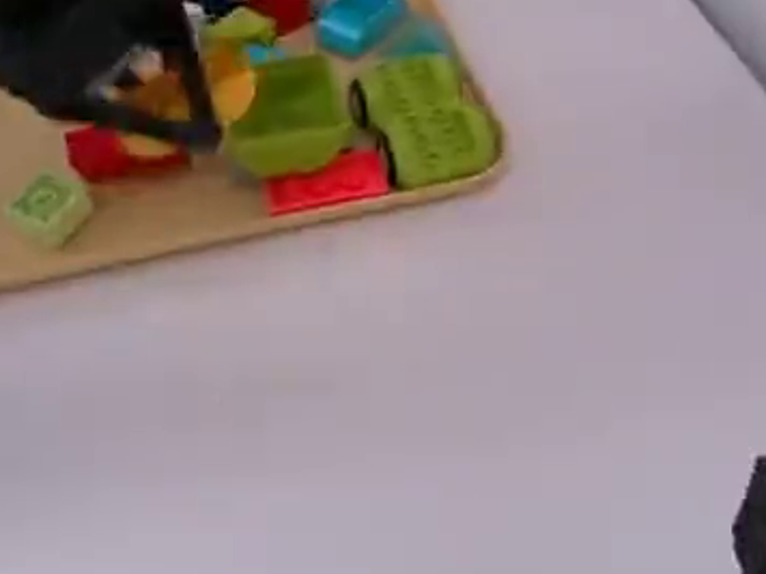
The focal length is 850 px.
> Measure how far the green box-shaped block at (50, 209) is from the gripper's fingertips. Use centimeters. Leave out the unit.
37.6
